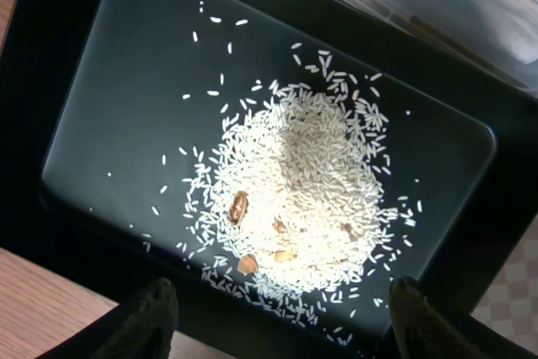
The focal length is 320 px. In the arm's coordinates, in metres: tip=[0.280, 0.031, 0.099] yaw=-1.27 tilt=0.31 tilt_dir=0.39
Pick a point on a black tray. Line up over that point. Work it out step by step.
Black tray: pixel (444, 144)
Where the gripper would land: (283, 211)
Error right in the picture ≈ 0.095 m
Error up in the picture ≈ 0.042 m
Picture right, in the arm's axes = (cos(yaw), sin(yaw)) = (cos(-1.27), sin(-1.27)) = (0.296, -0.955)
Picture up, in the arm's axes = (-sin(yaw), cos(yaw)) = (0.955, 0.296)
Move = error right × picture right + error up × picture up = 0.095 × (0.296, -0.955) + 0.042 × (0.955, 0.296) = (0.068, -0.078) m
Target = tip + move = (0.280, 0.031) + (0.068, -0.078) = (0.348, -0.047) m
Distance to move = √(0.068² + (-0.078)²) = 0.103 m
Lined up already (within 0.02 m)? 0.103 ≥ 0.02, so no
